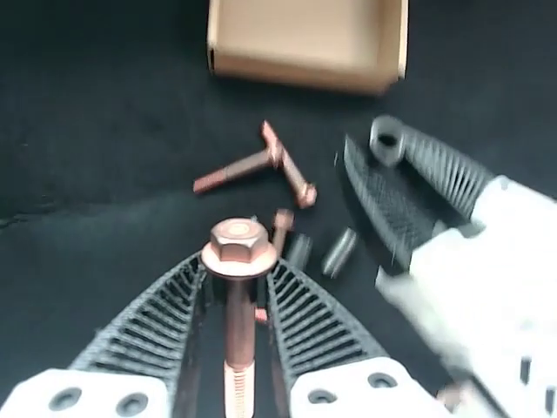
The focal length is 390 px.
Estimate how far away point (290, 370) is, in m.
0.083
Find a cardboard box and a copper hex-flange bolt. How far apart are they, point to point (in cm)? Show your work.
Cardboard box: pixel (345, 45), depth ~ 34.6 cm
Copper hex-flange bolt: pixel (238, 254), depth ~ 11.3 cm
Gap in the image plane ~ 17.0 cm
Depth gap = 34.6 - 11.3 = 23.3 cm
Distance = sqrt(gap in the image plane**2 + depth gap**2) = sqrt(17.0**2 + 23.3**2) = 28.8 cm
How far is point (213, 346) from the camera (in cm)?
29.8
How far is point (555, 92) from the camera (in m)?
0.376
